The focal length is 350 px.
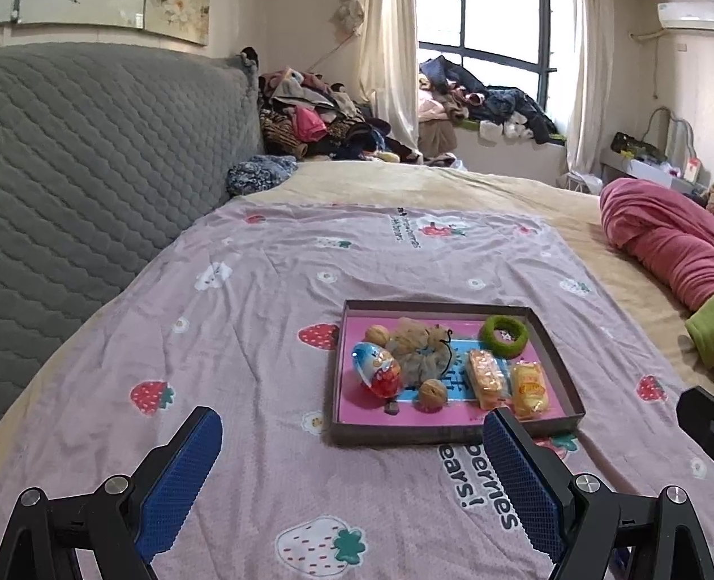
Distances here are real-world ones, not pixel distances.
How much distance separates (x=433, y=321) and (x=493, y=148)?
2632 mm

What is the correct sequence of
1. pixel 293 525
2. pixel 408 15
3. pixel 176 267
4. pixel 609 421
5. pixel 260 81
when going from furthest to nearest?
pixel 408 15 > pixel 260 81 > pixel 176 267 > pixel 609 421 > pixel 293 525

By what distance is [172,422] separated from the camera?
336 mm

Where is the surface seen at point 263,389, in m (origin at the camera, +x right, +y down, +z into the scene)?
(-0.114, 0.119, 0.403)

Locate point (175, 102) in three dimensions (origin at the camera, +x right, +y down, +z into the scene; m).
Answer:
(-0.547, -0.581, 0.847)

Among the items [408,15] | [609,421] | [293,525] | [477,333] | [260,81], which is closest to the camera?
[293,525]

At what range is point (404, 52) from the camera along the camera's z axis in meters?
2.127

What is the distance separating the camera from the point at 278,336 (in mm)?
492

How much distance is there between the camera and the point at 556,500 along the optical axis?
6.2 cm

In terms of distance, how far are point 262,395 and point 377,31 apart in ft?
8.565

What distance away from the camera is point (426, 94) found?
2.446 m

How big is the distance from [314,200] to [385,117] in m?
1.577

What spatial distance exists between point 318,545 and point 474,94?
312.4 centimetres

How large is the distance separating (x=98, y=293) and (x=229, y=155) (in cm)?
83.0

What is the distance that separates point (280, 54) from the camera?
86.29 inches

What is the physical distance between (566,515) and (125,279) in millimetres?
815

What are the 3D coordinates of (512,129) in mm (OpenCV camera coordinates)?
(1282, -1346, 2478)

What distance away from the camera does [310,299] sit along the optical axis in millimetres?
572

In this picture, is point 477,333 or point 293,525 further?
point 477,333

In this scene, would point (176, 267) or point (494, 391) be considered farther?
point (176, 267)

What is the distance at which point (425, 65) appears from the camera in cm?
254.3

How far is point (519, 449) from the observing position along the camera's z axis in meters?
0.086

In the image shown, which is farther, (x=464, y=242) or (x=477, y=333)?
(x=464, y=242)
